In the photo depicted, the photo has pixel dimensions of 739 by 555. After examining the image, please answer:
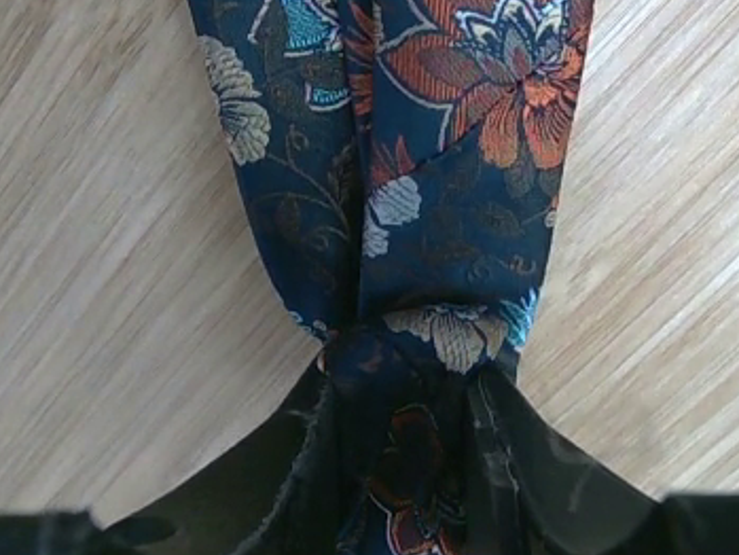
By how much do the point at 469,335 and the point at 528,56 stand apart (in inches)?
1.69

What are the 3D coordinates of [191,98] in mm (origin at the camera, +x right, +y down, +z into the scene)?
(-26, -26, 124)

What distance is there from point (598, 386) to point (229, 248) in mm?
76

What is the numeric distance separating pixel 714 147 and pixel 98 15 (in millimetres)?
99

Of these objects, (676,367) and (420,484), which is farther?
(676,367)

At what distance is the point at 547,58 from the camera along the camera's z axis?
0.113 metres

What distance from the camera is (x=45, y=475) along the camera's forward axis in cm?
16.1

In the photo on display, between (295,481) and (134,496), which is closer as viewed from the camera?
(295,481)

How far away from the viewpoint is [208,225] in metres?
0.135

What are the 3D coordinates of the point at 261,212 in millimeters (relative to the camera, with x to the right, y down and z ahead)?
(-16, -10, 129)

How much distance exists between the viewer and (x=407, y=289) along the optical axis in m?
0.130

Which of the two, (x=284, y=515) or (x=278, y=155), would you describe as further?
(x=278, y=155)

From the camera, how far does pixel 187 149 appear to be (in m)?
0.128

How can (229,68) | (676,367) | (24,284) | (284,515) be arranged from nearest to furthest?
(284,515)
(229,68)
(24,284)
(676,367)

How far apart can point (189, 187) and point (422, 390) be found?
48 mm

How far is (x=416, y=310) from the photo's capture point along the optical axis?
0.130 m

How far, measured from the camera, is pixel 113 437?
0.517ft

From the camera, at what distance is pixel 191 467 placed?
16.4cm

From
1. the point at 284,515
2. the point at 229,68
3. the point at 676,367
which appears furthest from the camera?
the point at 676,367

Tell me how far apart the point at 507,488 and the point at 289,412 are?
0.034m

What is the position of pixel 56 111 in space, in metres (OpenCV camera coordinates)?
(-0.045, -0.024, 0.123)

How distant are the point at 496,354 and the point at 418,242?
22 mm

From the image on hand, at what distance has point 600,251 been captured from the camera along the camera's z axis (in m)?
0.145
